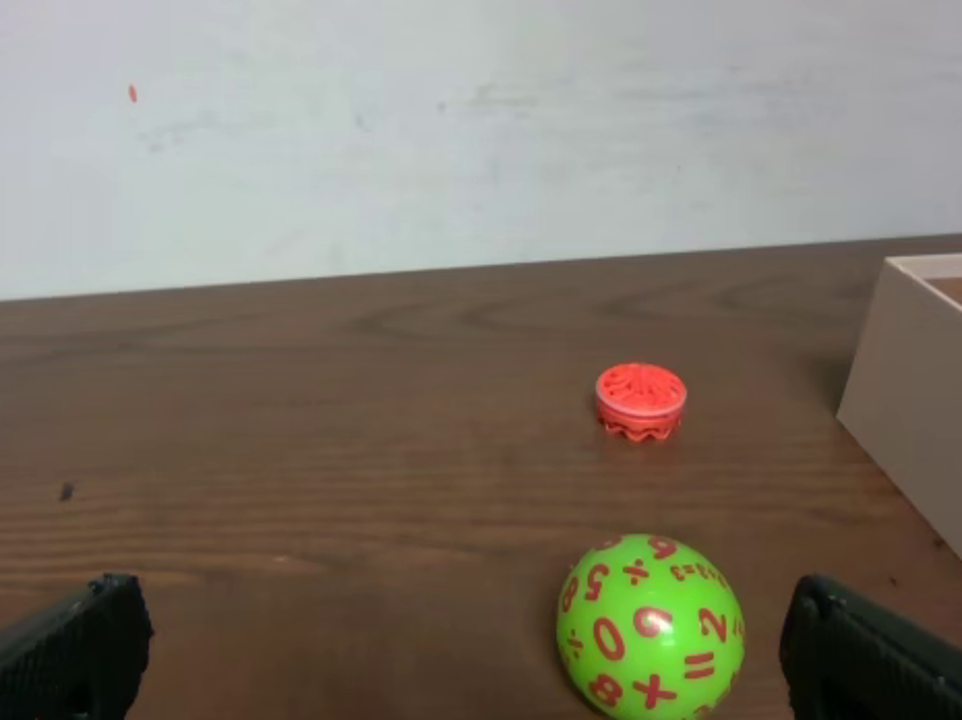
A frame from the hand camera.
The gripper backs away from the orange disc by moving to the left.
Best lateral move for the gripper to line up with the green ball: right.
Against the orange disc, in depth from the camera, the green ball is closer.
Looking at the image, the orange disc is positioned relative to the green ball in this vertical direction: up.
